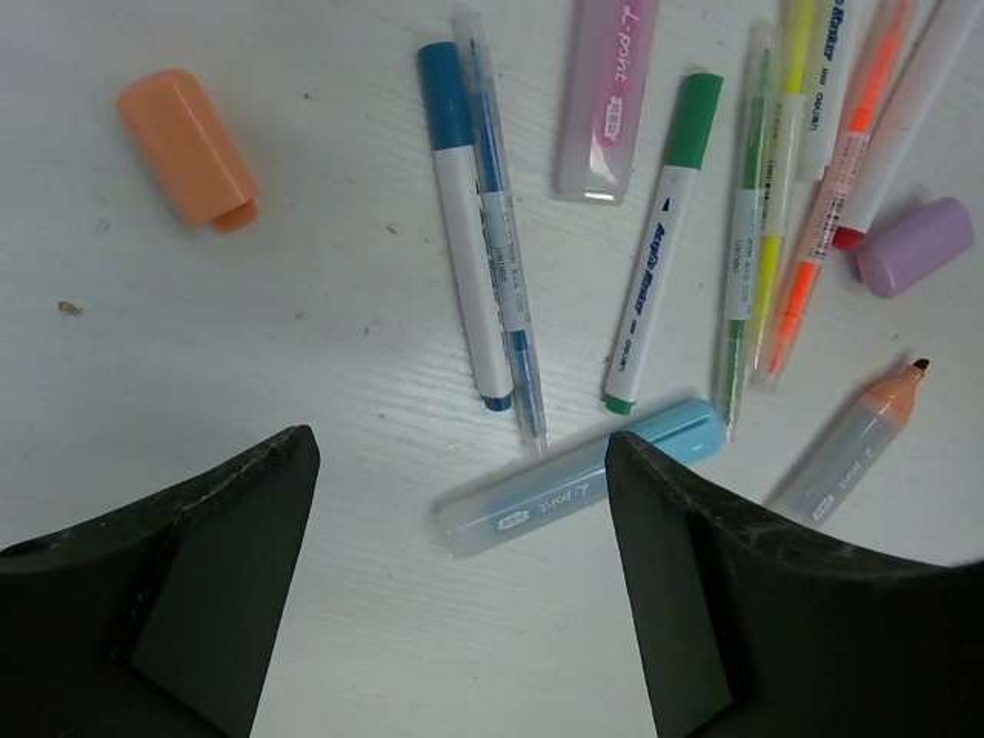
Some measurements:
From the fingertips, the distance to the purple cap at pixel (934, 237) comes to 21 centimeters.
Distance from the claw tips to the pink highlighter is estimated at 12 centimeters.
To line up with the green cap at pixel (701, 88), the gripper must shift right.
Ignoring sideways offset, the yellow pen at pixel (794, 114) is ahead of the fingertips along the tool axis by 13 centimeters.
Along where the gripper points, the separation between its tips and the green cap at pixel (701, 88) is 12 centimeters.
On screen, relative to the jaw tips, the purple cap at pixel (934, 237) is higher.
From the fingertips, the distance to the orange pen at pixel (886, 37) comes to 21 centimeters.
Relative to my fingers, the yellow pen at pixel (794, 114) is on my right.
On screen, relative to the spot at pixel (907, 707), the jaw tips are higher.
